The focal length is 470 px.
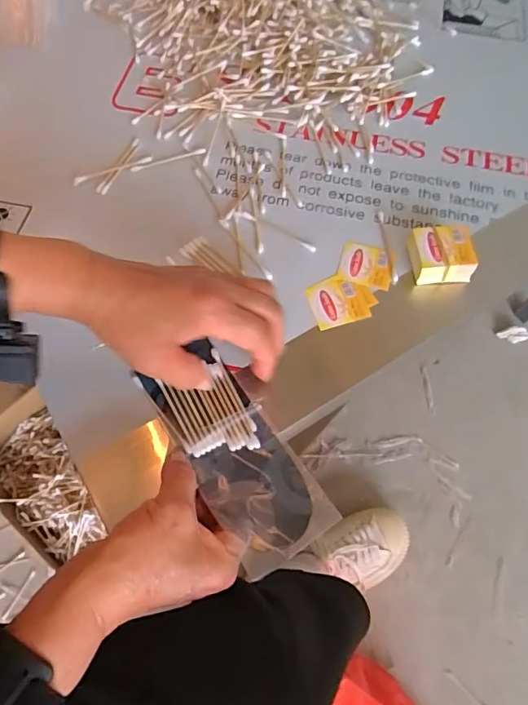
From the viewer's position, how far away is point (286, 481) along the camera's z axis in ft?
1.022

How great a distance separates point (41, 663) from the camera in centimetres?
21.8

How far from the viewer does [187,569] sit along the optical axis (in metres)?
0.264

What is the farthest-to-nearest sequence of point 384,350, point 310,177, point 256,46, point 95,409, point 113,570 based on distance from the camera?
point 256,46
point 310,177
point 384,350
point 95,409
point 113,570

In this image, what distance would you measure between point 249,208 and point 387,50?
0.253 meters

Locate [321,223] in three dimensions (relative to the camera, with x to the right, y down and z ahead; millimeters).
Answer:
(50, -113, 413)

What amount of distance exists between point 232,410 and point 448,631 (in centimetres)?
57.7

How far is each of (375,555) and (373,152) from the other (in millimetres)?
529

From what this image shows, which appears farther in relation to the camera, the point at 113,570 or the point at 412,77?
the point at 412,77

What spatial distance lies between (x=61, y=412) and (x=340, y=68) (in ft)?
1.364

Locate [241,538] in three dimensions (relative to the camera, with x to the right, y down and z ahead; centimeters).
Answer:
(-1.4, 11.6, 29.4)

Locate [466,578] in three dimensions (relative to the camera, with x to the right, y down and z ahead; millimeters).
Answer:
(306, 342, 711)

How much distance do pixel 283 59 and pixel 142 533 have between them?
458mm

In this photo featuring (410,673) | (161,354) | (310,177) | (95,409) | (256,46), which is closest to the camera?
(161,354)

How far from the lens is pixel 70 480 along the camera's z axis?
689 millimetres

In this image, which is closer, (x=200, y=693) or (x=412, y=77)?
(x=200, y=693)

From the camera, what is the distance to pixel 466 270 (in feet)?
1.228

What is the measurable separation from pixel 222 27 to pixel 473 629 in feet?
2.749

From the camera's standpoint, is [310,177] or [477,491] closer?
[310,177]

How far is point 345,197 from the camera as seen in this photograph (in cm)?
42.6

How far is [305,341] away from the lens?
1.202ft

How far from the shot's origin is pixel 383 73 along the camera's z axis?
0.477 metres

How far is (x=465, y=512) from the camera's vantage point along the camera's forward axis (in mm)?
754
